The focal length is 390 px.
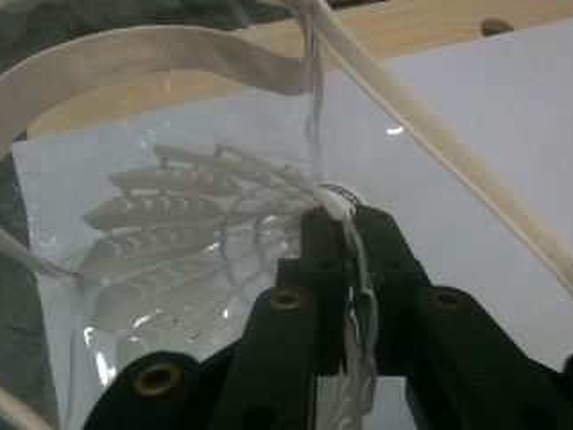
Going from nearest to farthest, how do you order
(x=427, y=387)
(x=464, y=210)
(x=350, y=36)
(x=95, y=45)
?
(x=427, y=387)
(x=350, y=36)
(x=95, y=45)
(x=464, y=210)

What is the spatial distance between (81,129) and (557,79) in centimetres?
50.9

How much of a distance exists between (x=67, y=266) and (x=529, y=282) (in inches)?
15.43

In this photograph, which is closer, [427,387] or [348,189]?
[427,387]

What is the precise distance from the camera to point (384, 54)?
0.448 meters

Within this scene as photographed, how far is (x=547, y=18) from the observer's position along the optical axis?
0.499 meters

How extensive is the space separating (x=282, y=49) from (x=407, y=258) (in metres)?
0.402

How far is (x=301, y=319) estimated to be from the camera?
0.224 ft

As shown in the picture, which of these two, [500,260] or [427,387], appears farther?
[500,260]

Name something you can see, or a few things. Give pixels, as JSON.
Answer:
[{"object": "shuttlecock", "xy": [196, 233]}]

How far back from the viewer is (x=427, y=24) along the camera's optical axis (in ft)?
1.555

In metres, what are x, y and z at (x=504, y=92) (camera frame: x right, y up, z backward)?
(0.240, 0.136, -0.415)

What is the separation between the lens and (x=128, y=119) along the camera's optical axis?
1.196 ft

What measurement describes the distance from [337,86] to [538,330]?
0.956 feet

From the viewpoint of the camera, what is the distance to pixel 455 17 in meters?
0.483

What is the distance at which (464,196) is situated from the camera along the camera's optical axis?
362 mm

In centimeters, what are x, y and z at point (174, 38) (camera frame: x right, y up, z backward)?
(-5.4, 8.6, -19.1)

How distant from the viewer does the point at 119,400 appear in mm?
56
